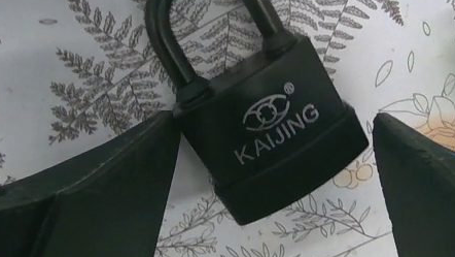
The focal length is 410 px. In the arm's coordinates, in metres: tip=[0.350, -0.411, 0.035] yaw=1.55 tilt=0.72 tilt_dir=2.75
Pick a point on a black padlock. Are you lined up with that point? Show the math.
Black padlock: pixel (269, 125)
Going straight down, the gripper lands at: (274, 121)
Offset right in the image ≈ -0.007 m
Offset up in the image ≈ 0.005 m
Image right, in the arm's axes = (cos(yaw), sin(yaw)) = (cos(1.55), sin(1.55)) = (0.021, 1.000)
Image up, in the arm's axes = (-sin(yaw), cos(yaw)) = (-1.000, 0.021)
Move = offset right * image right + offset up * image up = -0.007 * (0.021, 1.000) + 0.005 * (-1.000, 0.021) = (-0.005, -0.007) m
Goal = tip + move = (0.350, -0.411) + (-0.005, -0.007) = (0.345, -0.418) m
Distance to move = sqrt((-0.005)^2 + (-0.007)^2) = 0.009 m
Lined up (within 0.02 m)? 0.009 < 0.02, so yes
